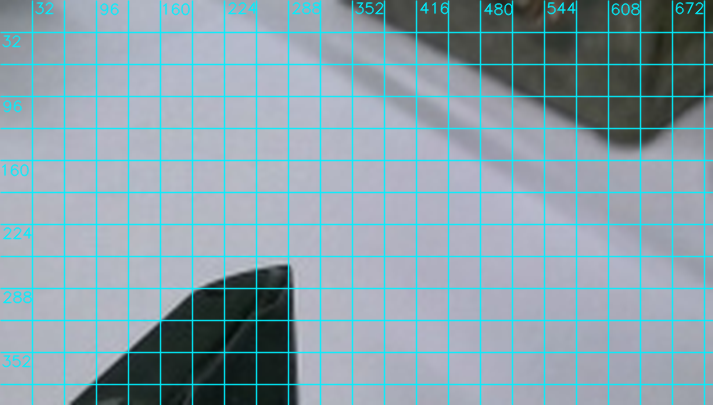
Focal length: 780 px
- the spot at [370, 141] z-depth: 245 mm
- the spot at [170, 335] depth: 81 mm
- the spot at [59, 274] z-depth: 229 mm
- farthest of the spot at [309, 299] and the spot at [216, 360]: the spot at [309, 299]
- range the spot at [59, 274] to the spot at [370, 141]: 95 mm
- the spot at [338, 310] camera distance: 198 mm
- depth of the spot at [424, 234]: 211 mm
